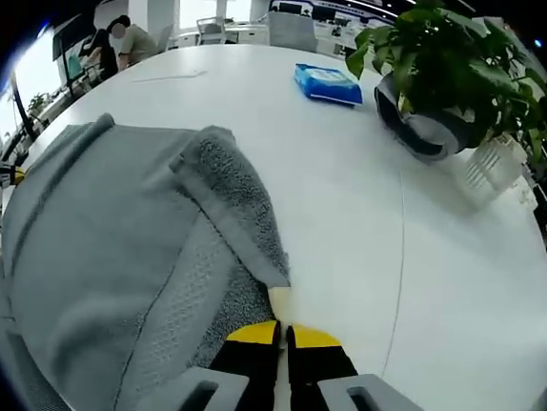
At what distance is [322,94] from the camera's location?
31.1cm

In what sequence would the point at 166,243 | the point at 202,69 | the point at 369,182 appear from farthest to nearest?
the point at 202,69
the point at 369,182
the point at 166,243

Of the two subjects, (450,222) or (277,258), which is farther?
(450,222)

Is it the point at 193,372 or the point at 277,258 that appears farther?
the point at 277,258

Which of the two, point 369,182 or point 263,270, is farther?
point 369,182

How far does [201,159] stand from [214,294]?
0.11 m

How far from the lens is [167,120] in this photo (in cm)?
25.1

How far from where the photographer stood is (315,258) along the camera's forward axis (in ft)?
0.46

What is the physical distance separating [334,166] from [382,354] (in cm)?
18.2

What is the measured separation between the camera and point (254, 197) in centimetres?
15.0

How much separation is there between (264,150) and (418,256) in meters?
0.19

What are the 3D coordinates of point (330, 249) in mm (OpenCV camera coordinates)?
(43, 33, 146)

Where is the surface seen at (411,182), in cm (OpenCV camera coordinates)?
(17.1, -3.4, 20.9)

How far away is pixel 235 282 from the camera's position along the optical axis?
122 mm

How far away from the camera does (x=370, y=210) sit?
174 millimetres

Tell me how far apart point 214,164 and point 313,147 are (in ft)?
0.39

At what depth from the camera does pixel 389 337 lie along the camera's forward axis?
0.10 metres

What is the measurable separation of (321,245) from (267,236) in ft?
0.14

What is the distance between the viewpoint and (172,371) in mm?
77

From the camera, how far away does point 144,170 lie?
0.588 feet

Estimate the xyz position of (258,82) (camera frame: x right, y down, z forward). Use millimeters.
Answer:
(-32, -255, 359)

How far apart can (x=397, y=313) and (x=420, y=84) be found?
0.26m

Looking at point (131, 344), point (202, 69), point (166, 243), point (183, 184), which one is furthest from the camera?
point (202, 69)
